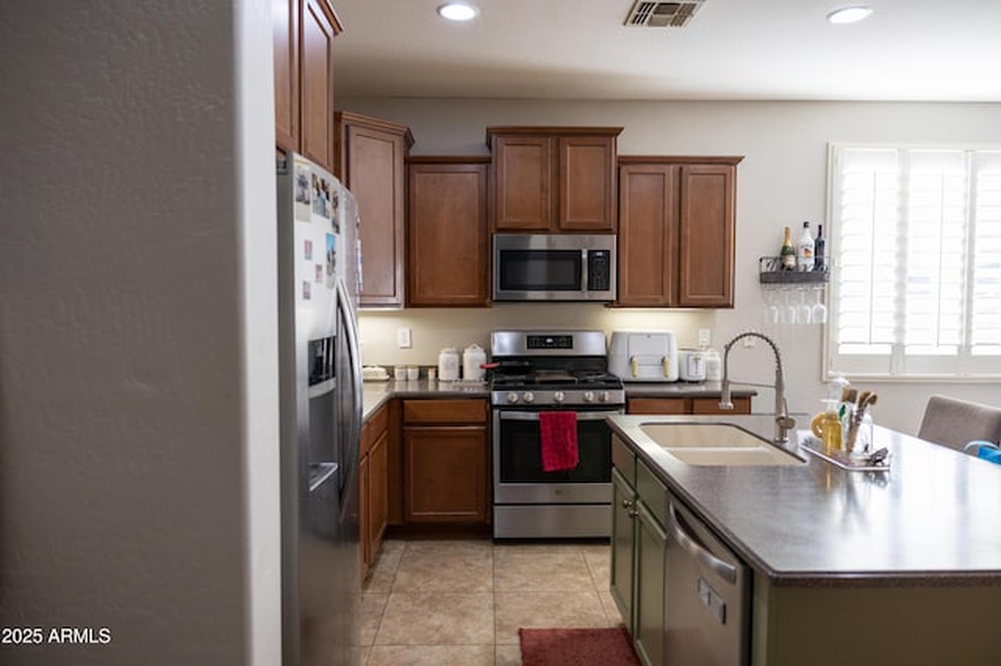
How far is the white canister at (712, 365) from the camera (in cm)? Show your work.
Endpoints: (712, 348), (715, 382)
True size ~ 21.5 cm
Size in the image = sqrt((715 - 712)**2 + (382 - 348)**2) = 34 px
Focal length ~ 630 px
Distance from the camera = focal length * true size / size in the image = 630 * 21.5 / 34 = 398.4 cm
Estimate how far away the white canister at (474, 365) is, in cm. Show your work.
Endpoints: (474, 343), (474, 381)
True size ~ 23.9 cm
Size in the image = 381 - 343 = 38 px
Distance from the camera = focal length * true size / size in the image = 630 * 23.9 / 38 = 396.2 cm
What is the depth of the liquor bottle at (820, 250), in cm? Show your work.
Endpoints: (820, 224), (819, 270)
True size ~ 29.6 cm
Size in the image = sqrt((820 - 819)**2 + (270 - 224)**2) = 46 px
Distance from the camera = focal length * true size / size in the image = 630 * 29.6 / 46 = 405.4 cm
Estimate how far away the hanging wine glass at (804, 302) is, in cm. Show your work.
Endpoints: (804, 286), (804, 324)
True size ~ 24.4 cm
Size in the image = 324 - 286 = 38 px
Distance from the camera = focal length * true size / size in the image = 630 * 24.4 / 38 = 404.5 cm
